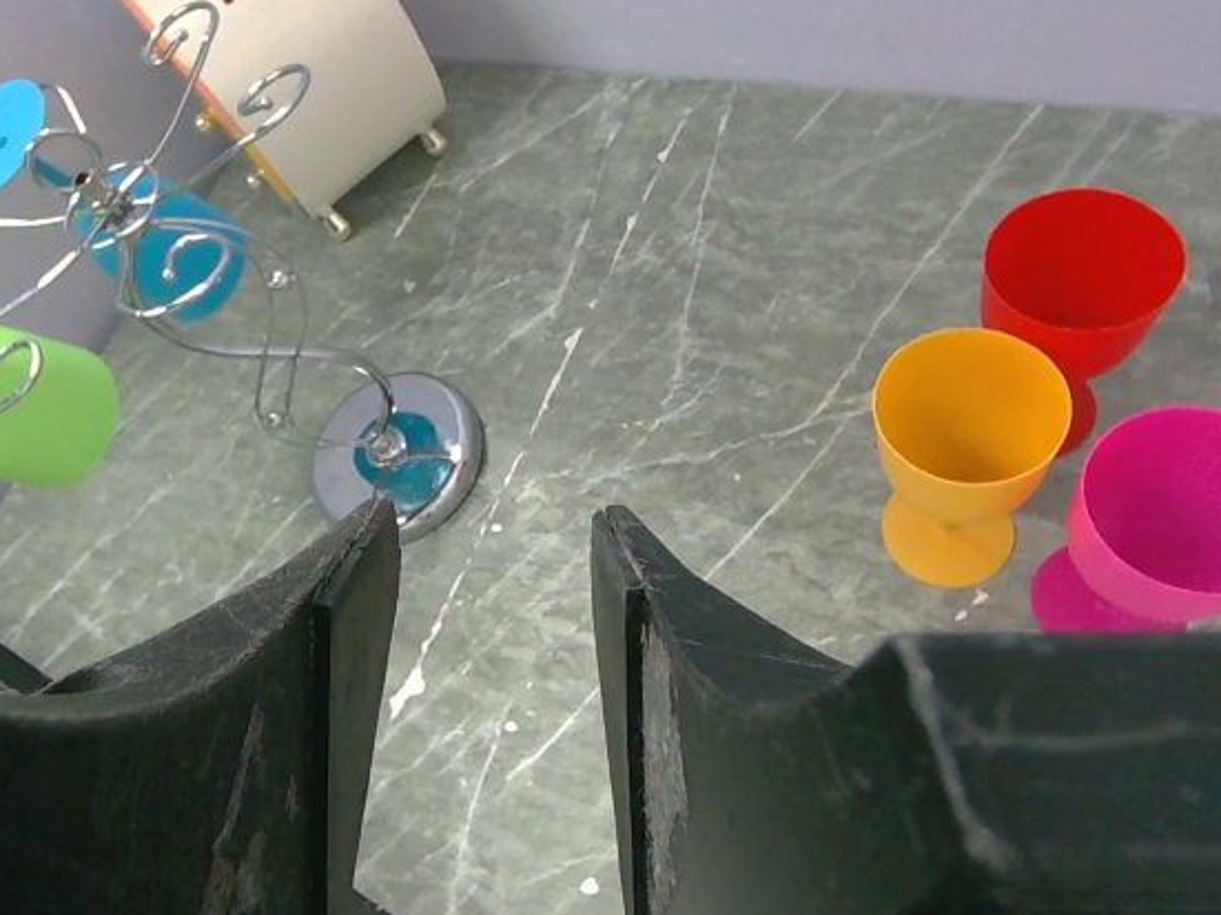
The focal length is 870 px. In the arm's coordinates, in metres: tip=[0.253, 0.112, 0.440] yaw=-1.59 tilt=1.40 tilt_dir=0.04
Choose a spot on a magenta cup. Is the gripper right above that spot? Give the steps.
Magenta cup: pixel (1111, 588)
Going straight down, the gripper lands at: (781, 781)
Error right in the image ≈ 0.162 m
Error up in the image ≈ 0.058 m
Image right, in the arm's axes = (cos(yaw), sin(yaw)) = (cos(-1.59), sin(-1.59)) = (-0.019, -1.000)
Image up, in the arm's axes = (-sin(yaw), cos(yaw)) = (1.000, -0.019)
Move = error right · image right + error up · image up = 0.162 · (-0.019, -1.000) + 0.058 · (1.000, -0.019) = (0.055, -0.163) m
New position = tip + move = (0.253, 0.112) + (0.055, -0.163) = (0.308, -0.051) m
Length of the move = √(0.055² + (-0.163)²) = 0.172 m
Lined up (within 0.02 m)? 0.172 ≥ 0.02, so no
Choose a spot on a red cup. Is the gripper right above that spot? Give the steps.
Red cup: pixel (1084, 262)
Going straight down, the gripper lands at: (781, 781)
Error right in the image ≈ 0.202 m
Error up in the image ≈ 0.233 m
Image right, in the arm's axes = (cos(yaw), sin(yaw)) = (cos(-1.59), sin(-1.59)) = (-0.019, -1.000)
Image up, in the arm's axes = (-sin(yaw), cos(yaw)) = (1.000, -0.019)
Move = error right · image right + error up · image up = 0.202 · (-0.019, -1.000) + 0.233 · (1.000, -0.019) = (0.229, -0.206) m
New position = tip + move = (0.253, 0.112) + (0.229, -0.206) = (0.482, -0.094) m
Length of the move = √(0.229² + (-0.206)²) = 0.308 m
Lined up (within 0.02 m)? 0.308 ≥ 0.02, so no
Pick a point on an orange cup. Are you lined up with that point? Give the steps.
Orange cup: pixel (971, 410)
Going straight down, the gripper lands at: (781, 781)
Error right in the image ≈ 0.131 m
Error up in the image ≈ 0.164 m
Image right, in the arm's axes = (cos(yaw), sin(yaw)) = (cos(-1.59), sin(-1.59)) = (-0.019, -1.000)
Image up, in the arm's axes = (-sin(yaw), cos(yaw)) = (1.000, -0.019)
Move = error right · image right + error up · image up = 0.131 · (-0.019, -1.000) + 0.164 · (1.000, -0.019) = (0.162, -0.134) m
New position = tip + move = (0.253, 0.112) + (0.162, -0.134) = (0.415, -0.022) m
Length of the move = √(0.162² + (-0.134)²) = 0.210 m
Lined up (within 0.02 m)? 0.210 ≥ 0.02, so no
